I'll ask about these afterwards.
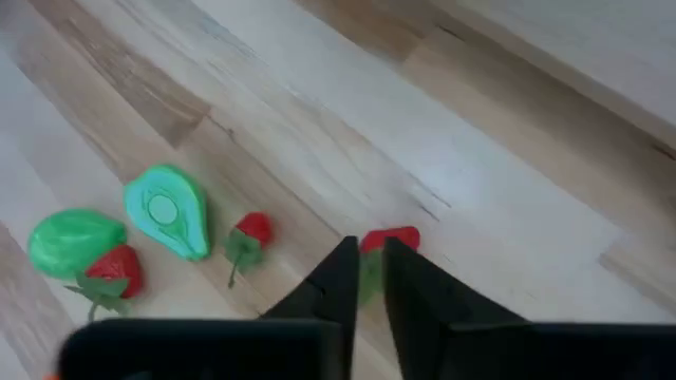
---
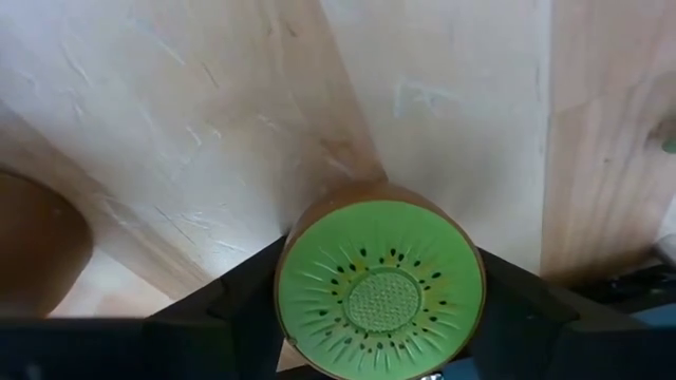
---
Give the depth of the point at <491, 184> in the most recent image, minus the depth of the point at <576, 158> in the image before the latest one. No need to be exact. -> -8 cm
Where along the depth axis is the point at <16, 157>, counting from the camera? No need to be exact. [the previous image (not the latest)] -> 27 cm
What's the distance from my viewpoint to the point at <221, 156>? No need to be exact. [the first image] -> 23 cm
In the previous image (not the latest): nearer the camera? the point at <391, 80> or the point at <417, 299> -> the point at <417, 299>
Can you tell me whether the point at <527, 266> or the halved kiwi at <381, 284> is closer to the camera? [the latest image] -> the halved kiwi at <381, 284>
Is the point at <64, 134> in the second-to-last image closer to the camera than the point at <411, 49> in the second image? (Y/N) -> N
